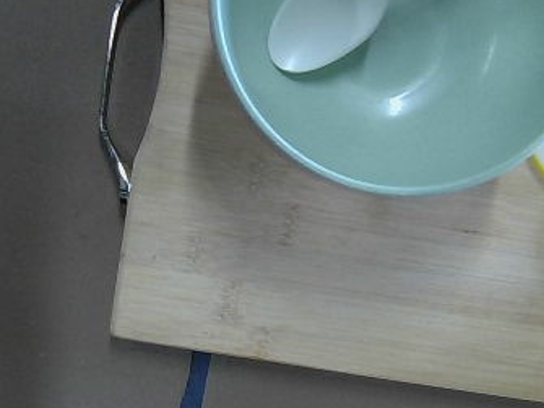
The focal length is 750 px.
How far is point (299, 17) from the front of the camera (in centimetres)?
30.3

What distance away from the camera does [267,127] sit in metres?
0.260

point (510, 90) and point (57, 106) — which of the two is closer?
point (510, 90)

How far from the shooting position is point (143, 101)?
334 mm

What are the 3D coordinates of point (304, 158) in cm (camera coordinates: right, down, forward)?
(1.1, -1.5, 26.2)

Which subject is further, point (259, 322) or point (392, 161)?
point (259, 322)

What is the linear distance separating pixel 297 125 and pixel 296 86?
0.088 ft

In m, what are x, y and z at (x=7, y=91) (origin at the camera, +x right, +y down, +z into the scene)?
(-0.115, -0.049, 0.327)

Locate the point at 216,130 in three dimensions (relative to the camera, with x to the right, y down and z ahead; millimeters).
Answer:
(-24, -32, 329)

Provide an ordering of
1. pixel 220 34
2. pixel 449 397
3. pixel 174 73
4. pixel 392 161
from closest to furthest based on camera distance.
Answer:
pixel 220 34 → pixel 392 161 → pixel 174 73 → pixel 449 397

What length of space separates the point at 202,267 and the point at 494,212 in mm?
134

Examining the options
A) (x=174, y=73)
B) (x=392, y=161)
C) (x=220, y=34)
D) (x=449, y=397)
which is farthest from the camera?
(x=449, y=397)

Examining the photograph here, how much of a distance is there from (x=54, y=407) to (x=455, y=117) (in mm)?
214

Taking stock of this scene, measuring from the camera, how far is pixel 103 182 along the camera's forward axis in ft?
1.090

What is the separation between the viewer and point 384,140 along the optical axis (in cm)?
30.2

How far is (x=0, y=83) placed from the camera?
1.070 ft

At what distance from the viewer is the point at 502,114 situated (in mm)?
292

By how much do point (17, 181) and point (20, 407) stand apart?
4.04 inches

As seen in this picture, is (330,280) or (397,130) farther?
(330,280)

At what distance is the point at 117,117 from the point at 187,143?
0.111ft

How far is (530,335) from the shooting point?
0.351 meters

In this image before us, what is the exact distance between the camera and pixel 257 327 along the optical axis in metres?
0.335
